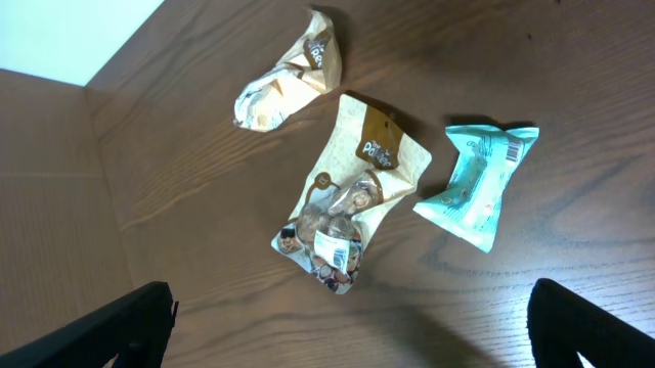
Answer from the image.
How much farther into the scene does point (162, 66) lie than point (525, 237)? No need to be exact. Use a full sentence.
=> The front-to-back separation from point (525, 237) back to point (162, 66) is 267mm.
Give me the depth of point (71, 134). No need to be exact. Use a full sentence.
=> Seen from the camera, point (71, 134) lies at a depth of 680mm.
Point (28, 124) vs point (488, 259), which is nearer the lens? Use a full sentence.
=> Of point (28, 124) and point (488, 259), nearest the camera position is point (488, 259).
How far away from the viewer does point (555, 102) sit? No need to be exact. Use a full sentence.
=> From the viewpoint of this photo, point (555, 102) is 320mm away.
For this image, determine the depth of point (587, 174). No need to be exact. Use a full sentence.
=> From where the picture was taken, point (587, 174) is about 309mm away.
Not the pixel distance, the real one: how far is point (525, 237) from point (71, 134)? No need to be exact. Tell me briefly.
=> Straight-line distance, point (525, 237) to point (71, 134): 826mm.
